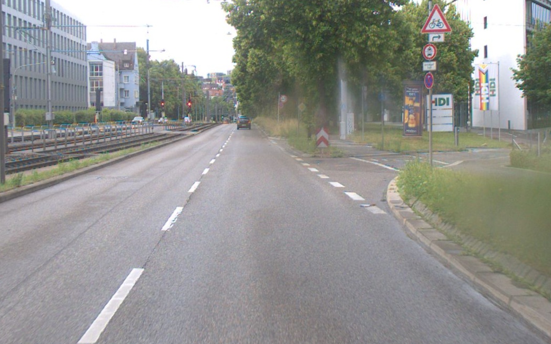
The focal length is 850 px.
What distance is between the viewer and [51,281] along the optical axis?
331 inches

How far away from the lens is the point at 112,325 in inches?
259

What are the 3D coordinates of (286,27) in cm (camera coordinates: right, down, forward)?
(49, -636, 3906)

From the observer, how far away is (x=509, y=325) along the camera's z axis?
21.9ft

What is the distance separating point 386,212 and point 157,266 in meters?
6.19

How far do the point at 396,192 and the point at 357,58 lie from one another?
20.4 metres

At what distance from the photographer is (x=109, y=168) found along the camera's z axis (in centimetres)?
2673

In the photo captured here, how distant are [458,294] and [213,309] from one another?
228 cm

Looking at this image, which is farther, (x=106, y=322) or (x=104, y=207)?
(x=104, y=207)

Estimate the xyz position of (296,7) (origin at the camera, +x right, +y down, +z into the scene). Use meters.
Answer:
(0.94, -6.92, 37.21)

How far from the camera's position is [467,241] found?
33.7 feet

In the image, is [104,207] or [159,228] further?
[104,207]

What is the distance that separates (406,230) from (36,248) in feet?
16.8

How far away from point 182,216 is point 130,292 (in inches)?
224

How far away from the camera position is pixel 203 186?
19.0 metres

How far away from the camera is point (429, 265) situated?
9.32 m

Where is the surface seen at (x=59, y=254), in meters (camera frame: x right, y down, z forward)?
(-2.49, 0.90, 9.86)

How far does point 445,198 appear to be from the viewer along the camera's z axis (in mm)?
13250

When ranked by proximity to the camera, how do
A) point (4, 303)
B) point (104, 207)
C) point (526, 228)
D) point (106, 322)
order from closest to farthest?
1. point (106, 322)
2. point (4, 303)
3. point (526, 228)
4. point (104, 207)

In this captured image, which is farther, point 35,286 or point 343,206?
point 343,206

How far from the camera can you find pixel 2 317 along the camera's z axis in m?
6.81

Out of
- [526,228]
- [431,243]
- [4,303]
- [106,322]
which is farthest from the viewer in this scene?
[431,243]

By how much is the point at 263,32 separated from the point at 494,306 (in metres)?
32.2
